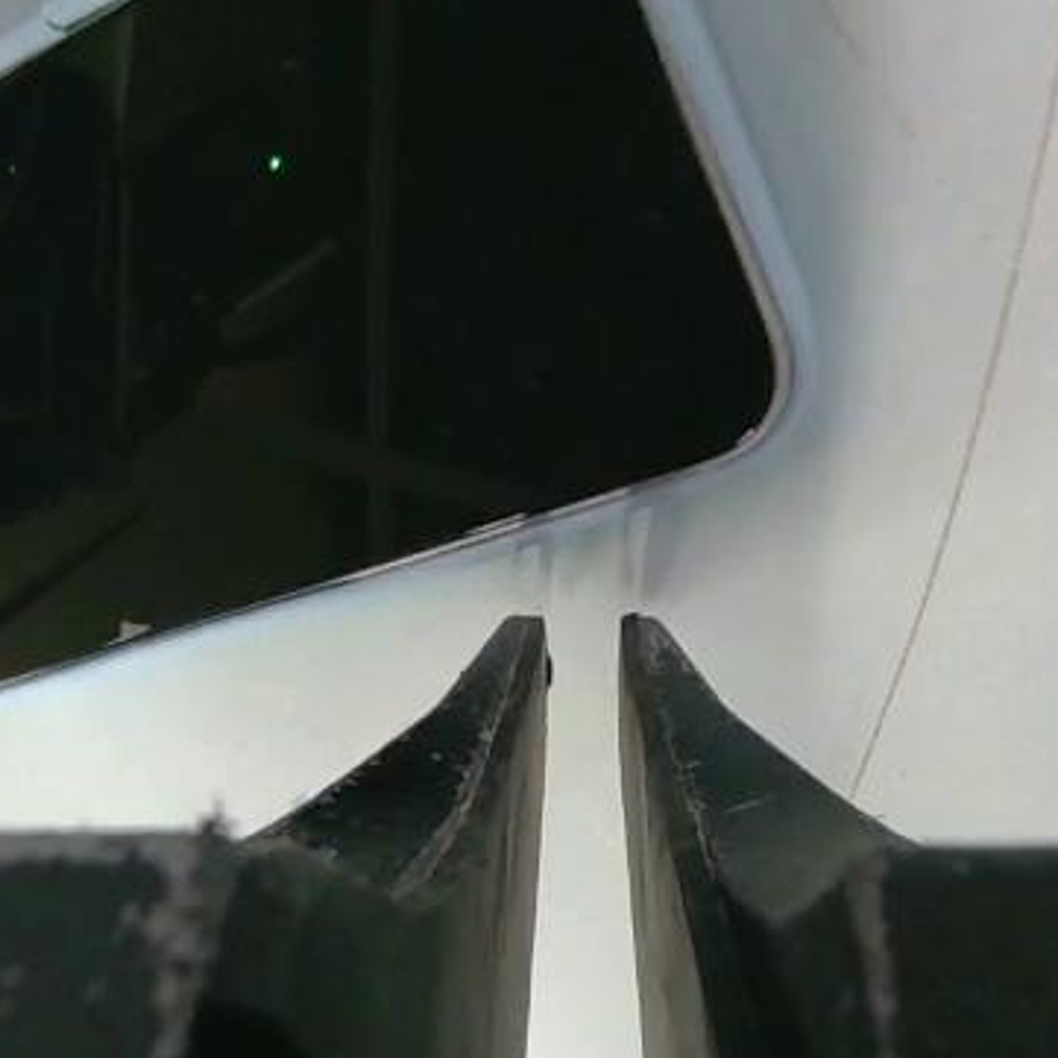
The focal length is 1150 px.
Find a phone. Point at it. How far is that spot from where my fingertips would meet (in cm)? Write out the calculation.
Where the fingertips would meet: pixel (574, 631), depth ≈ 14.9 cm
Phone: pixel (256, 274), depth ≈ 13.5 cm
Ahead = object depth − fingertip depth = 13.5 − 14.9 = -1.4 cm
Right of the fingertips ≈ -3.7 cm
Down from the fingertips ≈ -4.3 cm
Distance = √(ahead² + right² + down²) = √((-1.4)² + (-3.7)² + (-4.3)²) = 5.8 cm
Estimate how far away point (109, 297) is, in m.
0.14
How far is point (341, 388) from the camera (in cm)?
13.9
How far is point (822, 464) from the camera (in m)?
0.14
